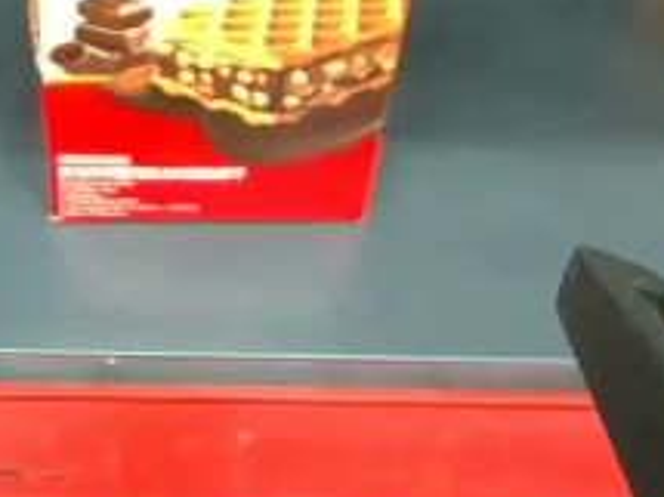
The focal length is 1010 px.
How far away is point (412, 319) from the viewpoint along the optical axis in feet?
0.927

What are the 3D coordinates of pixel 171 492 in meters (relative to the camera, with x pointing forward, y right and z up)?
(0.256, -0.040, -0.063)

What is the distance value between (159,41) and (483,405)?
0.403 ft

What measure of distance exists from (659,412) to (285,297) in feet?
0.579

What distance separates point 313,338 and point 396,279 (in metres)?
0.035

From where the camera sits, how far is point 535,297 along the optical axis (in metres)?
0.296

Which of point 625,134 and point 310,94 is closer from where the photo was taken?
point 310,94

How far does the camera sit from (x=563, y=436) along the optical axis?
0.270 metres

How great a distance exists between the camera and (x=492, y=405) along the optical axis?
0.871ft

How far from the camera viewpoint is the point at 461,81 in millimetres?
386

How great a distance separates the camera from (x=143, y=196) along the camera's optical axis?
292mm

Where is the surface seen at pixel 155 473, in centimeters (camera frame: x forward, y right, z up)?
(25.4, -4.4, -5.8)

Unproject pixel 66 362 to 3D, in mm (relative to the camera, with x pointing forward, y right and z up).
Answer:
(253, -67, -29)

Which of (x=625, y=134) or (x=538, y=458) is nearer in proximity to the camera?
(x=538, y=458)

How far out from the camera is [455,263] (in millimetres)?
303

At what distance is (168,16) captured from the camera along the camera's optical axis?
256 millimetres

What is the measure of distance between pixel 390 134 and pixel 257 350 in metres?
0.117

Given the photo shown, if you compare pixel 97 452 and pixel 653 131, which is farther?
pixel 653 131

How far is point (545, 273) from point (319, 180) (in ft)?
0.223

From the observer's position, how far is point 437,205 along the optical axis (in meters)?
0.325

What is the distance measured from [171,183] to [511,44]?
17.6cm
